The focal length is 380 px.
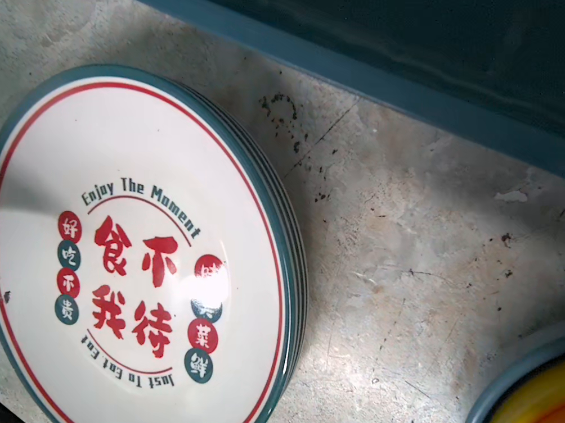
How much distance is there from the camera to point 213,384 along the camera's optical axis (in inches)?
7.56

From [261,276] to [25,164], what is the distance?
0.153 meters

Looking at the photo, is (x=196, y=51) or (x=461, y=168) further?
(x=196, y=51)

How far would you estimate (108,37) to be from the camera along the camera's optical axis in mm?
224

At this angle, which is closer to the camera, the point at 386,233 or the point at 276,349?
the point at 276,349

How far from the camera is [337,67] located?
111mm

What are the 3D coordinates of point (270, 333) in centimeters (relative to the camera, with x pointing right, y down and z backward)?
(-0.5, 5.3, -16.8)

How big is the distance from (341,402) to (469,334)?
0.072m

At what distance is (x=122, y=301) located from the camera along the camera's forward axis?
0.686 feet

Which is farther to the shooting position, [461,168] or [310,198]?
[310,198]

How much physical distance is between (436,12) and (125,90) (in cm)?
13.7

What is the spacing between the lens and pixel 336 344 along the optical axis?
0.639 ft

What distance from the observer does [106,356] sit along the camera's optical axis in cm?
21.8

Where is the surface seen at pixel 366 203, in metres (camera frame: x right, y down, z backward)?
(0.039, -0.003, -0.184)

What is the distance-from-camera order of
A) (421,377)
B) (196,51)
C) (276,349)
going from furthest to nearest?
(196,51) > (421,377) > (276,349)

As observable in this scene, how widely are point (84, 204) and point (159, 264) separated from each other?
0.189ft

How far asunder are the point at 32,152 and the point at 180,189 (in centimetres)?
9.3

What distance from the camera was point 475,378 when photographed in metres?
0.174

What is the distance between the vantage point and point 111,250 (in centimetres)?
20.8

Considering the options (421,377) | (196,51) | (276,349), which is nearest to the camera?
(276,349)

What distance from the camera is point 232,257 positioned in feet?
0.598

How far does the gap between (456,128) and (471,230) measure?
8.1cm

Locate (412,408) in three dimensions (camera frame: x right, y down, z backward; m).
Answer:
(0.064, 0.092, -0.184)
